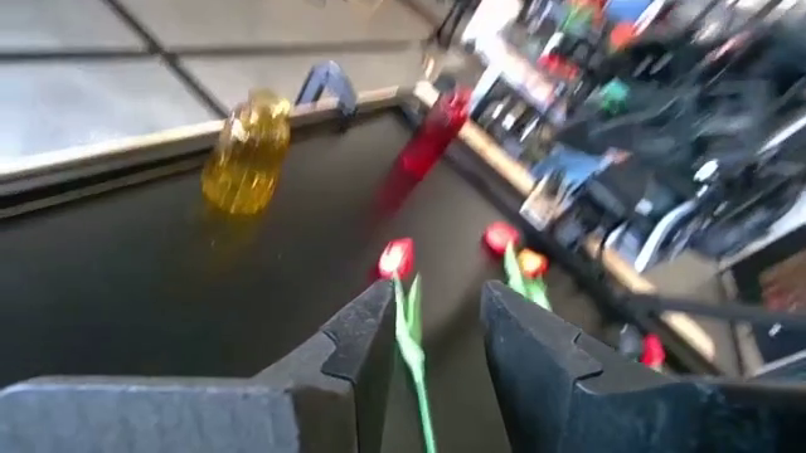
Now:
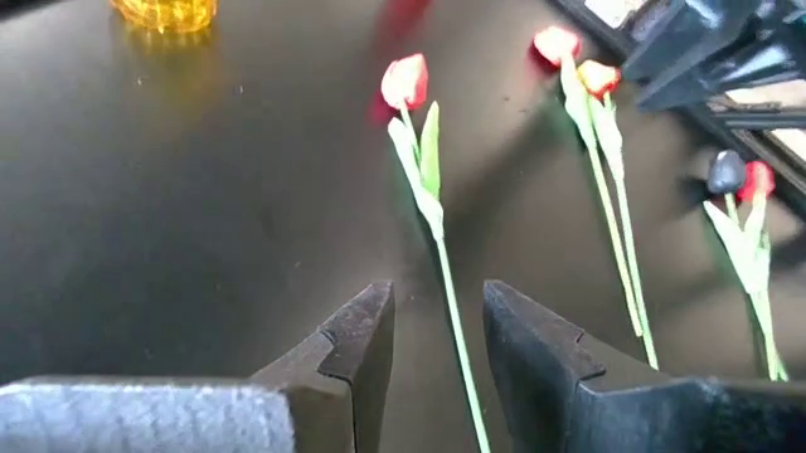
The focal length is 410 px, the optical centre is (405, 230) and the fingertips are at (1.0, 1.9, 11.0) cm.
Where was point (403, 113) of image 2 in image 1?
[395, 280]
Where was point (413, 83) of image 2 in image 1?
[404, 259]
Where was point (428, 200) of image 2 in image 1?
[413, 348]
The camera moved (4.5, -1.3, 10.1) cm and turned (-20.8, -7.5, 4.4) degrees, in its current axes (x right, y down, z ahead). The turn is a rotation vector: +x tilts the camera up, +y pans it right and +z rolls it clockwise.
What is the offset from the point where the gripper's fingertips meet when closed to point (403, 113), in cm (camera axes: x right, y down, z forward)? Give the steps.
Same point in image 1: (395, 280)
Lens distortion: small
Corrected for the turn = (395, 280) rotated by (20.8, 7.5, -4.4) degrees = (448, 127)
Shift in x = 448 - 403 = 45 px
Pixels from centre = 448 - 405 = 43 px
Depth = (focal length · move right - pixels from centre · move ahead) / shift = (410 · 4.5 - 43 · 10.1) / 45 = (1845 - 434.3) / 45 = 1410.7 / 45 = 31.3 cm
Right of the camera = (x - centre x) · depth / focal length = (403 - 405) · 31.3 / 410 = -0.2 cm
Down from the camera = (y - centre y) · depth / focal length = (113 - 230) · 31.3 / 410 = -8.9 cm
Offset = (right, down, depth) - fingertips = (-0.2, -8.9, 31.3) - (1.0, 1.9, 11.0) = (-1.2, -10.8, 20.3) cm
Between the fingers? no
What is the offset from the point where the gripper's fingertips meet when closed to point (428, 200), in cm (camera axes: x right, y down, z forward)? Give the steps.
Same point in image 1: (413, 348)
Lens distortion: small
Corrected for the turn = (413, 348) rotated by (20.8, 7.5, -4.4) degrees = (470, 193)
Shift in x = 470 - 428 = 42 px
Pixels from centre = 470 - 405 = 65 px
Depth = (focal length · move right - pixels from centre · move ahead) / shift = (410 · 4.5 - 65 · 10.1) / 42 = (1845 - 656.5) / 42 = 1188.5 / 42 = 28.3 cm
Right of the camera = (x - centre x) · depth / focal length = (428 - 405) · 28.3 / 410 = 1.6 cm
Down from the camera = (y - centre y) · depth / focal length = (200 - 230) · 28.3 / 410 = -2.1 cm
Offset = (right, down, depth) - fingertips = (1.6, -2.1, 28.3) - (1.0, 1.9, 11.0) = (0.6, -4.0, 17.3) cm
Between the fingers? no
